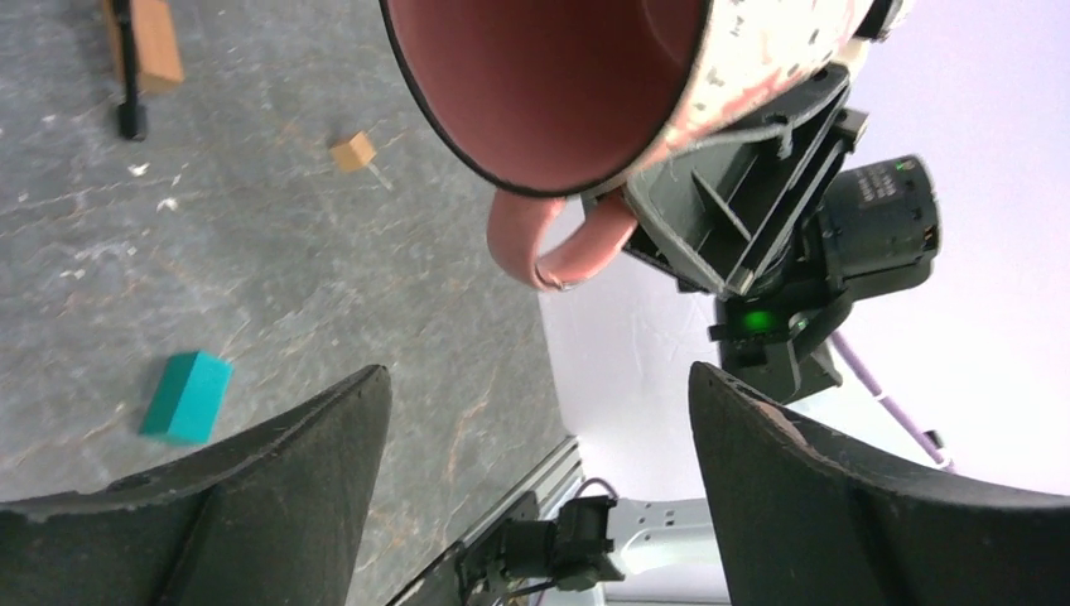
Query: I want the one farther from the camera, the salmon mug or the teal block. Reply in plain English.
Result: The teal block sits farther back.
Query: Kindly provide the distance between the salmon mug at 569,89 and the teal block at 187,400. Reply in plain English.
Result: My estimate is 28.2 centimetres.
